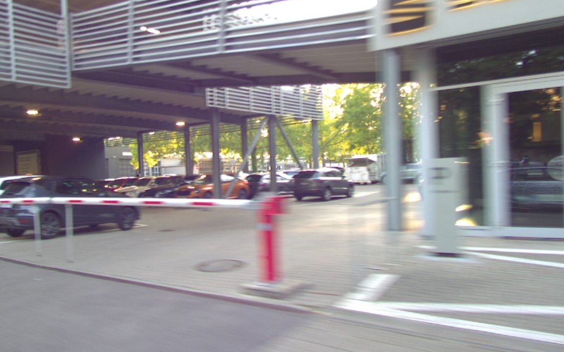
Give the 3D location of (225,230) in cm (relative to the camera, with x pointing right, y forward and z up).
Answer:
(-145, 1224, -135)

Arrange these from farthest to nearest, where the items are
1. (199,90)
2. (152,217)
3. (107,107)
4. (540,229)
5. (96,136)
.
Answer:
(96,136) → (107,107) → (199,90) → (152,217) → (540,229)

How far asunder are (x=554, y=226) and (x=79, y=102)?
19261 mm

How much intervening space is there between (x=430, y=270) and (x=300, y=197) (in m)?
19.2

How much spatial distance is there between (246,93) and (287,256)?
1657 cm

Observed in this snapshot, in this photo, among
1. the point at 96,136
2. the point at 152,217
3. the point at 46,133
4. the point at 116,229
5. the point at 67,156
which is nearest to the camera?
the point at 116,229

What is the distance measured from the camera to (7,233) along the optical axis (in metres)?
11.6

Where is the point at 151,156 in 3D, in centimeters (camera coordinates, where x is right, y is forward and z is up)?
(-1749, 6314, 259)

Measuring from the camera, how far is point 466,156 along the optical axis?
861cm

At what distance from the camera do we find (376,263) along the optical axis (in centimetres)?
700

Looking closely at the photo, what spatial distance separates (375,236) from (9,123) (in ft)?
89.7

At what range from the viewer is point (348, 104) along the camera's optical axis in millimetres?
44055

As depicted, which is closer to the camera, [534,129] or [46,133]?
[534,129]

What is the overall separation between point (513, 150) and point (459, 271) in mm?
2884

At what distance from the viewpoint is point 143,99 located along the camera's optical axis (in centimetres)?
2384

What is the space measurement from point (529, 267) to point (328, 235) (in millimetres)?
3781

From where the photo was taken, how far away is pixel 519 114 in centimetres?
2248

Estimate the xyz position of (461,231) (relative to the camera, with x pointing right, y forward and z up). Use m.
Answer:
(2.41, 7.10, -0.74)

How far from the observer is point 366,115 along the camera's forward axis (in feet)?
167

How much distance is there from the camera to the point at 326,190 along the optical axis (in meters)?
24.3

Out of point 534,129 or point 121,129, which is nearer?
point 534,129

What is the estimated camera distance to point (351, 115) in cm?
4333

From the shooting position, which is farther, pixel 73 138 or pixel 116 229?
pixel 73 138
